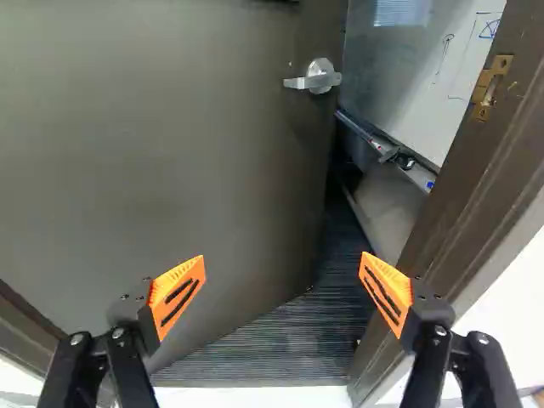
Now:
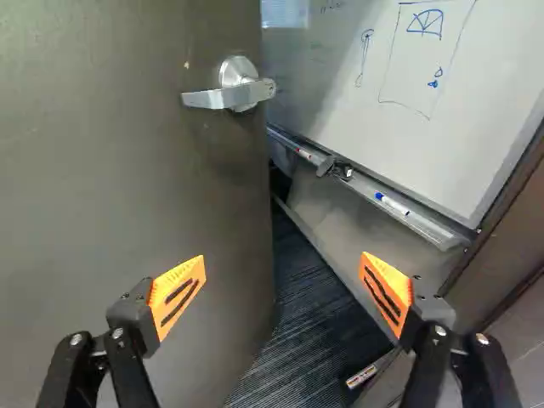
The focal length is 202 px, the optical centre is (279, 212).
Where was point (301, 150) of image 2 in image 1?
[373, 141]
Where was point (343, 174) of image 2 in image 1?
[404, 164]
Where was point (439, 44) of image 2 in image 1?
hidden
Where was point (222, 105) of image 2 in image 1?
[303, 87]
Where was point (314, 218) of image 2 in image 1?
[374, 212]
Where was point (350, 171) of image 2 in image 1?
[412, 162]
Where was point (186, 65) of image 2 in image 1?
[290, 63]
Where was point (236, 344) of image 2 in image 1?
[278, 273]
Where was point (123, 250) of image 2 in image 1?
[236, 161]
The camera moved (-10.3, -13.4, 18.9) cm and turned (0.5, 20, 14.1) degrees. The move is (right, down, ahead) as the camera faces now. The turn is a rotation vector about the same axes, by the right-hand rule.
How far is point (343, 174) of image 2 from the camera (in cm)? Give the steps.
Match in image 1: (404, 164)
Lens distortion: small
Corrected for the turn = (404, 164) rotated by (-0.5, -20, -14.1) degrees = (309, 154)
Parallax in x = 309 - 343 = -34 px
Pixels from centre = 309 - 279 = 30 px
Depth = (focal length · move right - pixels from centre · move ahead) / parallax = (202 · (-10.3) - 30 · 18.9) / (-34) = (-2080.6 - 567) / (-34) = -2647.6 / (-34) = 77.9 cm
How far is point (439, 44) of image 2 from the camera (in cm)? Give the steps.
Match in image 1: hidden, so can't triangulate
Depth by eye ≈ 43.4 cm
